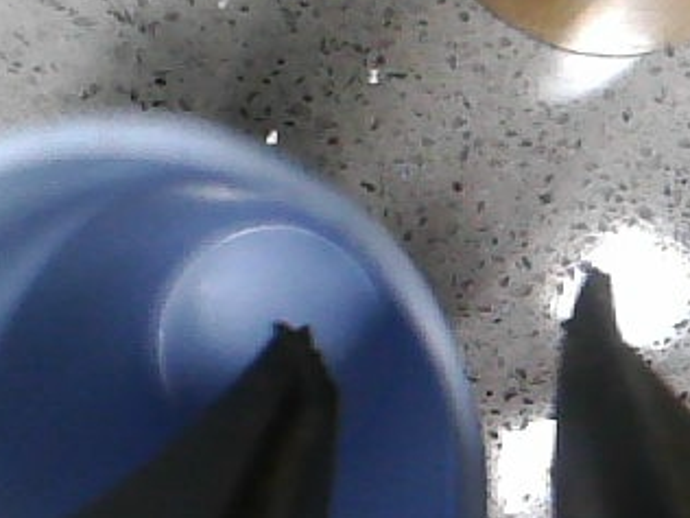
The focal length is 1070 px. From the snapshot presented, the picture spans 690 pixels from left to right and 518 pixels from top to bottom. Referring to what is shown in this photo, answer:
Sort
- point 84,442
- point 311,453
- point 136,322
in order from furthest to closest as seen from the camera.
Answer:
point 136,322 → point 84,442 → point 311,453

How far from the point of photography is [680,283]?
8.39 inches

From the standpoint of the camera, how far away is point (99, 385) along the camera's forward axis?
0.190 m

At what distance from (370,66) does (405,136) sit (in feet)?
0.052

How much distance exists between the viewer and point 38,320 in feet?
0.561

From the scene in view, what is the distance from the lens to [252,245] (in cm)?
21.5

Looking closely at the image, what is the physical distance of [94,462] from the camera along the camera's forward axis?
0.597 ft

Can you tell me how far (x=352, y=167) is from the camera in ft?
0.715

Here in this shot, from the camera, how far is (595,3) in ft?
0.535

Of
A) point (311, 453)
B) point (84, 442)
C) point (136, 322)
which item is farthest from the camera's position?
point (136, 322)

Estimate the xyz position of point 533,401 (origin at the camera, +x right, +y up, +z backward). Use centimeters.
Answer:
(3.8, -2.9, -21.7)

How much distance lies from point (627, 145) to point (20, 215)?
4.80 inches

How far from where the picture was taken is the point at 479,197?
0.709 ft

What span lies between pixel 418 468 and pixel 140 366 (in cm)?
6.0

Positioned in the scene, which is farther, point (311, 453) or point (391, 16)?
point (391, 16)

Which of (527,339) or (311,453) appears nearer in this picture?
(311,453)

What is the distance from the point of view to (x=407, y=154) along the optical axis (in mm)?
217

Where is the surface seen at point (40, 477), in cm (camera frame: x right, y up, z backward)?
(-4.4, -3.2, -16.8)

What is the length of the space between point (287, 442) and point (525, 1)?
106 mm

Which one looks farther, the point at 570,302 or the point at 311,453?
the point at 570,302

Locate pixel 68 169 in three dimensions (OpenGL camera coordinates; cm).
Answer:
(-3.2, 1.1, -13.1)

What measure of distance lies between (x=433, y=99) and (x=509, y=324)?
4.8cm

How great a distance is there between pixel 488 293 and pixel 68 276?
8.3 cm
